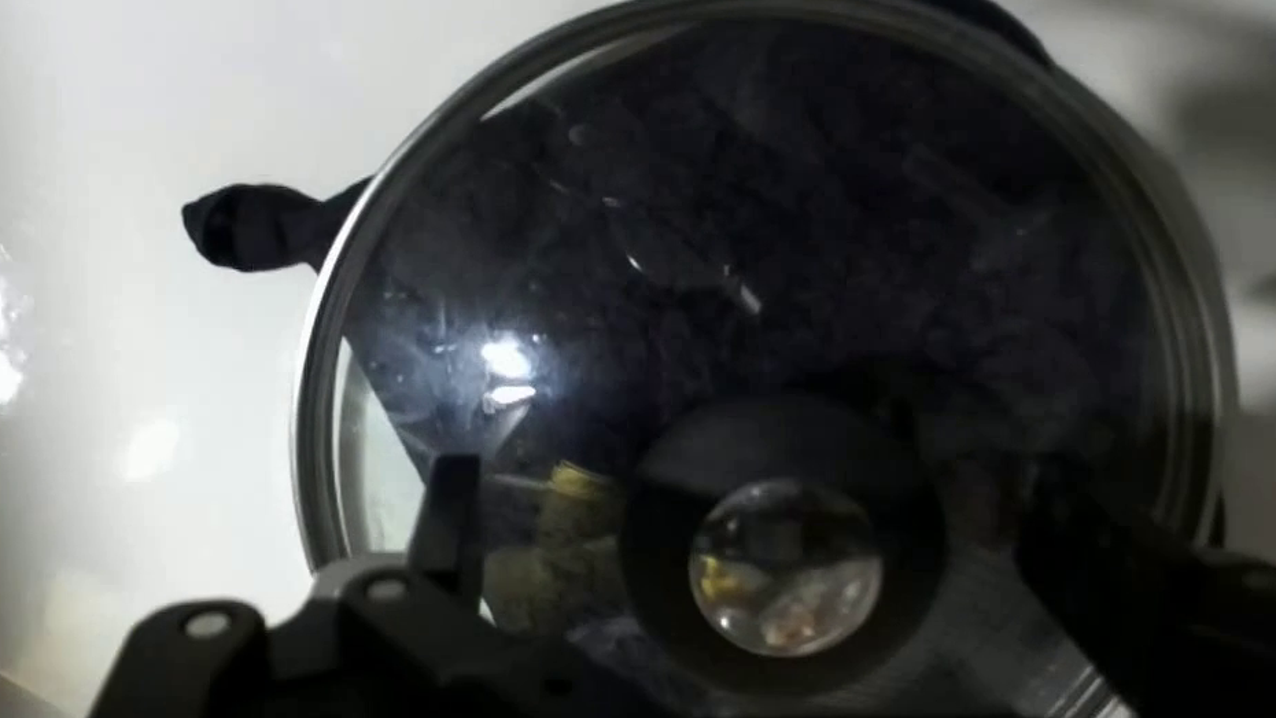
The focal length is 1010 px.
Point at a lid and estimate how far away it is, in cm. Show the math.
Location: (759, 276)
Endpoints: (309, 336), (1216, 353)
Apparent size = sqrt((1216 - 309)^2 + (353 - 336)^2) = 907 px
Actual size ≈ 19.1 cm
Depth = focal length * actual size / apparent size = 1010 * 19.1 / 907 = 21.3 cm
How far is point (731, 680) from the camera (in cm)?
16.5
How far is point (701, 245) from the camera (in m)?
0.20
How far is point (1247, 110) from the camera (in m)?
0.22
